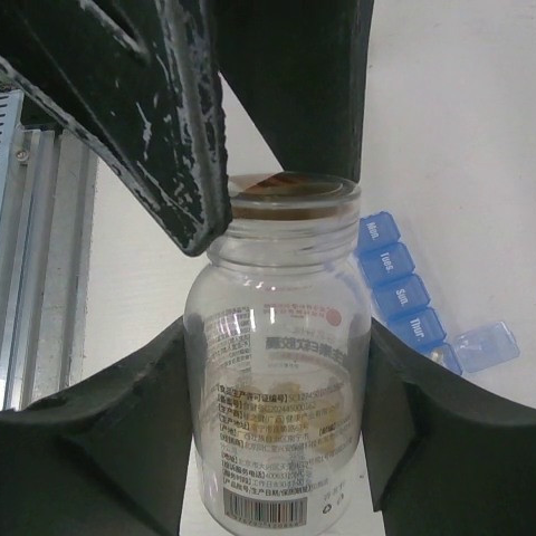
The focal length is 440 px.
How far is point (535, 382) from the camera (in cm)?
32.9
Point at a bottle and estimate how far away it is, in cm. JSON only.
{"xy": [277, 312], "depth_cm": 9.8}
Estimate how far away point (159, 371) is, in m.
0.09
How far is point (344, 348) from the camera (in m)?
0.10
